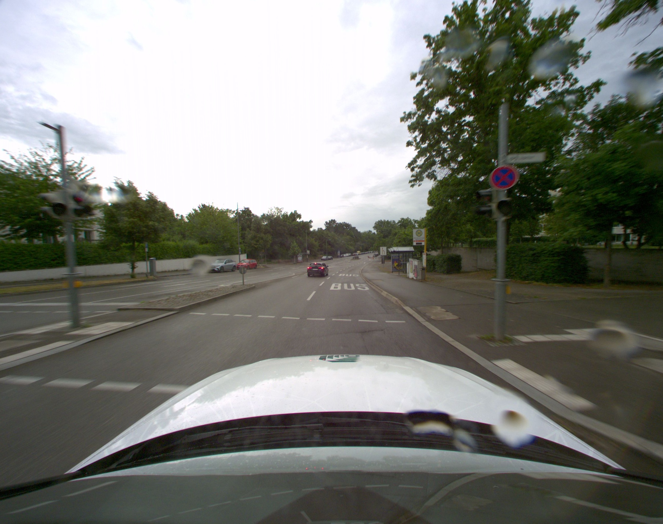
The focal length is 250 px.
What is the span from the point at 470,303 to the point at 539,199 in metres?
10.1

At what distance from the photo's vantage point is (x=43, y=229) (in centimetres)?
1911

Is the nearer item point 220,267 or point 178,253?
point 220,267

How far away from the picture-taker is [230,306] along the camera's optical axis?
8113 mm

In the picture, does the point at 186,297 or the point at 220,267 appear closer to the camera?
the point at 186,297

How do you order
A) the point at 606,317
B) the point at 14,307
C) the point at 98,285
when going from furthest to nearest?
the point at 98,285 → the point at 14,307 → the point at 606,317

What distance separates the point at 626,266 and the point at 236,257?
4788 cm

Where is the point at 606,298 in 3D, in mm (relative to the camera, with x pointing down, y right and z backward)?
(1097, 7998, -7336)

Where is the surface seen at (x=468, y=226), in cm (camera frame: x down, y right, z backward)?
(-331, 1308, -2445)

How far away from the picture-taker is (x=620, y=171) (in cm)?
816

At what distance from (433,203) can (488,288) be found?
1283 centimetres

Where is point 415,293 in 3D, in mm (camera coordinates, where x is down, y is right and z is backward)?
(1328, 3195, -9995)

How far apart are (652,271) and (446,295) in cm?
863

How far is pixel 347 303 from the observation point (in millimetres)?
8952

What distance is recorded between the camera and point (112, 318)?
6.12 metres

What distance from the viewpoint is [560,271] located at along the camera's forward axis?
10.6m

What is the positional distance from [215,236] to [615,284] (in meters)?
47.5

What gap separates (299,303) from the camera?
8.84 meters

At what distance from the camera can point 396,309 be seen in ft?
25.2

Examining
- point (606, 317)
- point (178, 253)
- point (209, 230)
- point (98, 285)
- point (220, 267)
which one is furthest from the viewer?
point (209, 230)

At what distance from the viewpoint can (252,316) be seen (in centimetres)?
668

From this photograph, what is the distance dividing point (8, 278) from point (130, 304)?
58.1 ft

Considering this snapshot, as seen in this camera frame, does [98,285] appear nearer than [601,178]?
No
